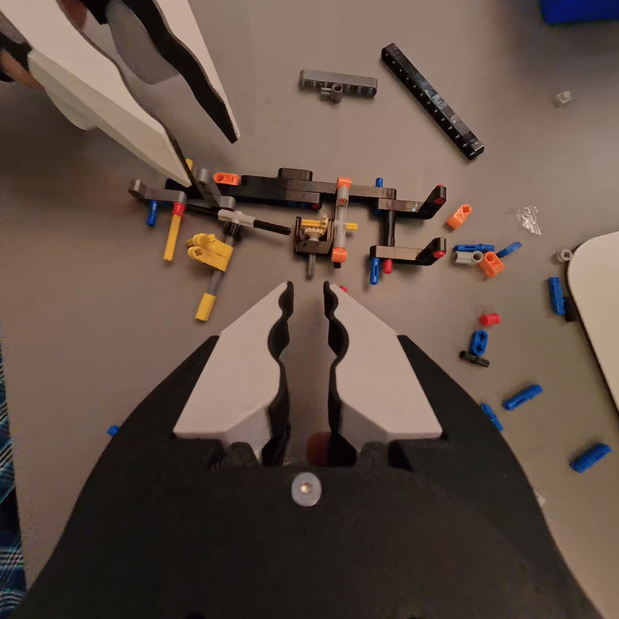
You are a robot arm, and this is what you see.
[request] Which of point (523, 16) or the lego assembly @ (294, 192) is the shorter distance from the camera?
[reply] The lego assembly @ (294, 192).
[request] i need the depth for the long black beam @ (432, 100)
Answer in cm.
[reply] 17.9 centimeters.
[request] Let me know the depth of point (591, 408). Answer in cm.
[reply] 16.0 centimeters.
[request] Depth estimate for the grey beam @ (338, 83), please. Answer in cm.
[reply] 17.9 centimeters.
[request] How much distance separates the camera from point (569, 486), in cm?
[reply] 15.3 centimeters.
[request] how far between the lego assembly @ (294, 192) and the long black beam @ (432, 100)
Answer in cm.
[reply] 11.7 centimeters.
